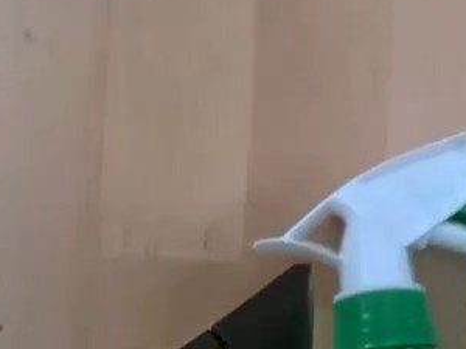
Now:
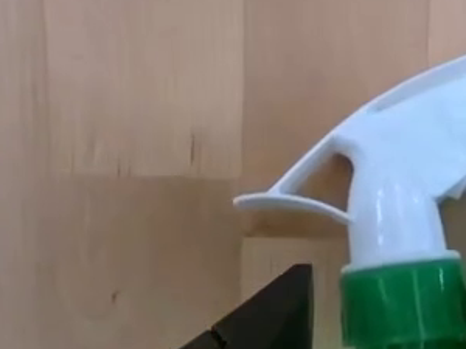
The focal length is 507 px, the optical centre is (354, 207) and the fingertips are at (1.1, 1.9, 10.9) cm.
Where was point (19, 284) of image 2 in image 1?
[58, 346]
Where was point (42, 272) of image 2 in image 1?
[78, 335]
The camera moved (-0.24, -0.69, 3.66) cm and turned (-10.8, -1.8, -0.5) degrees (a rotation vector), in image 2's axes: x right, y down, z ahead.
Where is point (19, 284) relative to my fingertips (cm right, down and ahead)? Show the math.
Same point in image 1: (58, 346)
Lens distortion: small
With the camera's turn undone = (58, 346) rotated by (10.8, 1.8, 0.5) degrees = (87, 243)
Parallax in x = 87 - 19 = 68 px
Pixels from centre = 87 - 354 = -267 px
Depth = (focal length · move right - pixels from centre · move ahead) / parallax = (507 · (-0.24) - (-267) · 3.66) / 68 = (-121.68 - (-977.22)) / 68 = 855.54 / 68 = 12.6 cm
Right of the camera = (x - centre x) · depth / focal length = (19 - 354) · 12.6 / 507 = -8.3 cm
Down from the camera = (y - centre y) · depth / focal length = (284 - 207) · 12.6 / 507 = 1.9 cm
Offset = (right, down, depth) - fingertips = (-8.3, 1.9, 12.6) - (1.1, 1.9, 10.9) = (-9.4, 0.0, 1.7) cm
If I closed now, would that point be between the fingertips? no
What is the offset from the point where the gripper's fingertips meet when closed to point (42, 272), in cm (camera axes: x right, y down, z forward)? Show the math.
Same point in image 1: (78, 335)
Lens distortion: small
With the camera's turn undone = (78, 335) rotated by (10.8, 1.8, 0.5) degrees = (105, 233)
Parallax in x = 105 - 42 = 63 px
Pixels from centre = 105 - 354 = -249 px
Depth = (focal length · move right - pixels from centre · move ahead) / parallax = (507 · (-0.24) - (-249) · 3.66) / 63 = (-121.68 - (-911.34)) / 63 = 789.66 / 63 = 12.5 cm
Right of the camera = (x - centre x) · depth / focal length = (42 - 354) · 12.5 / 507 = -7.7 cm
Down from the camera = (y - centre y) · depth / focal length = (272 - 207) · 12.5 / 507 = 1.6 cm
Offset = (right, down, depth) - fingertips = (-7.7, 1.6, 12.5) - (1.1, 1.9, 10.9) = (-8.8, -0.3, 1.6) cm
If I closed now, would that point be between the fingertips? no
